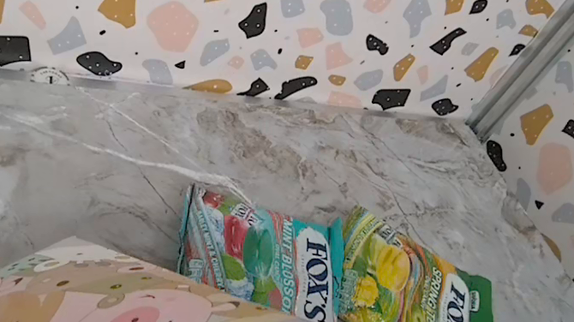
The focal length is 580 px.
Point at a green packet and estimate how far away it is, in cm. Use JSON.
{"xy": [415, 303], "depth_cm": 51.3}
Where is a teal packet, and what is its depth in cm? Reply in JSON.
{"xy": [254, 253], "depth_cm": 48.1}
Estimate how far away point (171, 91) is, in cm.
64.9
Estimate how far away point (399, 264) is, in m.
0.533
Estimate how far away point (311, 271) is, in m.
0.502
